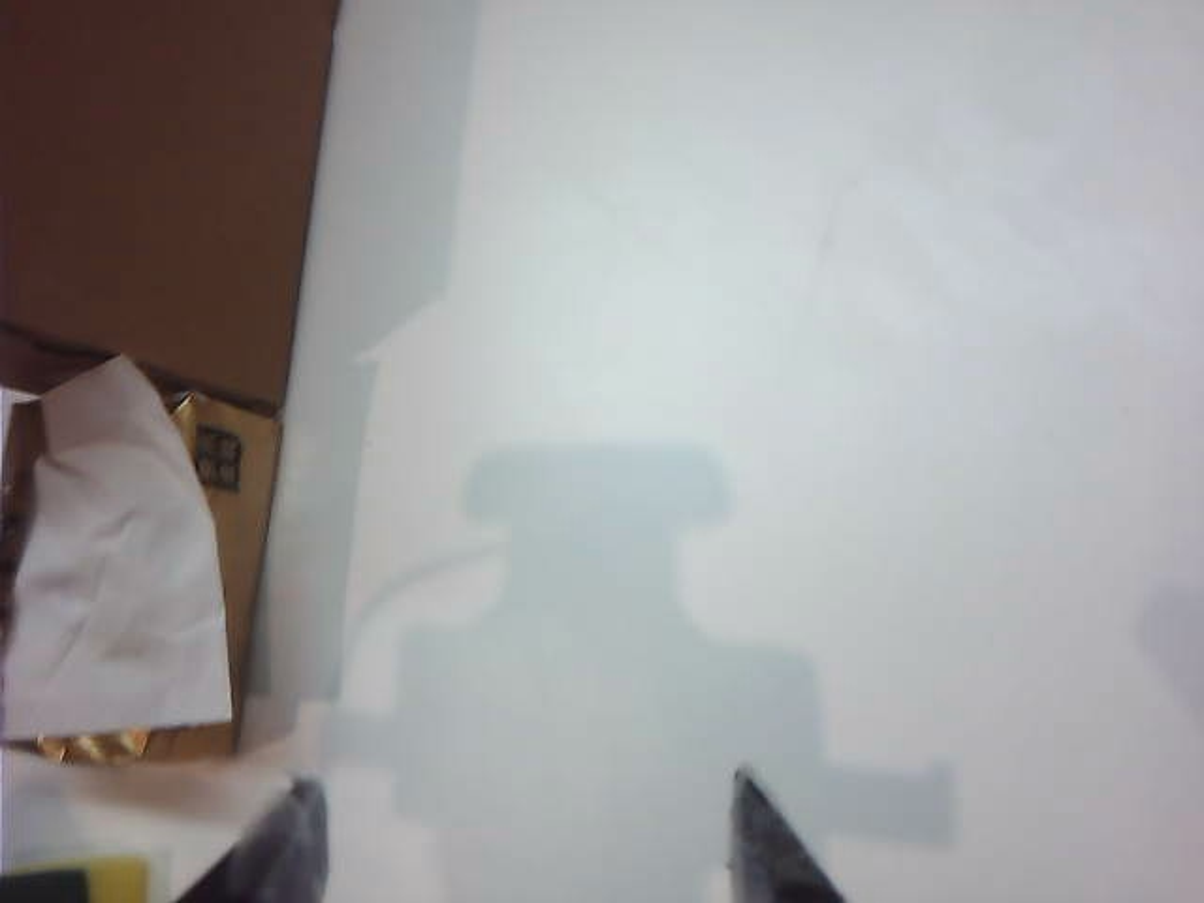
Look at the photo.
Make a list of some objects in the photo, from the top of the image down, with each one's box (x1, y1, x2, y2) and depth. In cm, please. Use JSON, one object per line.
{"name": "brown cardboard box", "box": [0, 0, 337, 713], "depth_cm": 30.1}
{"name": "white crumpled paper", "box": [2, 357, 231, 739], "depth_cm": 29.4}

